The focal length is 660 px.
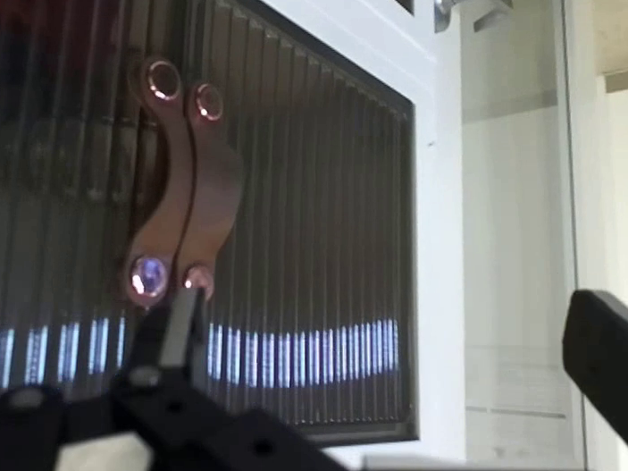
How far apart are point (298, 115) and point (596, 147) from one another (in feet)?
4.22

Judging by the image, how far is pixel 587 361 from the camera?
0.16 meters

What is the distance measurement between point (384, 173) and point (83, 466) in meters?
0.31

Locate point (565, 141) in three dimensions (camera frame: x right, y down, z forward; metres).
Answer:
(0.530, -0.199, 1.446)

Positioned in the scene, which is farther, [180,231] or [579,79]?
[579,79]

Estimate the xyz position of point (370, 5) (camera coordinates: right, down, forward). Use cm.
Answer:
(3.2, -13.5, 39.0)

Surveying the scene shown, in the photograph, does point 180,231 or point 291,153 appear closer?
point 180,231

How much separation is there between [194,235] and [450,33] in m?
0.78

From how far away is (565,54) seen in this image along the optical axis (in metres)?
1.47

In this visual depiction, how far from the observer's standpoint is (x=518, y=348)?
4.762 ft

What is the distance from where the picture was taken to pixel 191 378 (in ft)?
0.41

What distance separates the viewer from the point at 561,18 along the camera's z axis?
146.9 centimetres

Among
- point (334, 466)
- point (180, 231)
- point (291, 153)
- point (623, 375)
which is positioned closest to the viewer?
point (334, 466)

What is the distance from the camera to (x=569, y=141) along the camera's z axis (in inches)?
56.38

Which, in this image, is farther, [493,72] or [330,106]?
[493,72]

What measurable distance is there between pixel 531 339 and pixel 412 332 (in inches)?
44.34

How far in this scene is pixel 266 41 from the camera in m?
0.32

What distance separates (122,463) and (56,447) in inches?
0.69

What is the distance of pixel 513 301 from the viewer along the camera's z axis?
58.26 inches

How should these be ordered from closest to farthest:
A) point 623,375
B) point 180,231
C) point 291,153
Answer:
point 623,375
point 180,231
point 291,153

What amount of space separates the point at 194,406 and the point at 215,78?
203 mm

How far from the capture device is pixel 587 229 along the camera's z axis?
1384 mm

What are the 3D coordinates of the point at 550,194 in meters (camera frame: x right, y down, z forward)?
(0.504, -0.088, 1.460)
